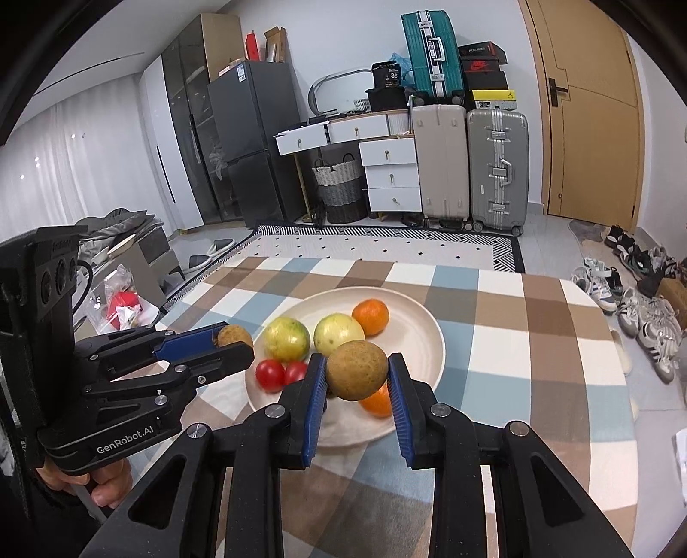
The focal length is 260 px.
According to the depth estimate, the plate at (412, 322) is 0.31 metres from the camera.
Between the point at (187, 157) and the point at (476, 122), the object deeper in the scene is the point at (187, 157).
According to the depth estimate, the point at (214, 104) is 1.72 metres from the camera.
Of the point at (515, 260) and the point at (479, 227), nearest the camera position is the point at (515, 260).
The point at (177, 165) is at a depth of 2.50 metres.
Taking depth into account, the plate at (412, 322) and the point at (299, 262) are 0.30 metres apart.
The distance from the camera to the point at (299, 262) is 0.53 metres.
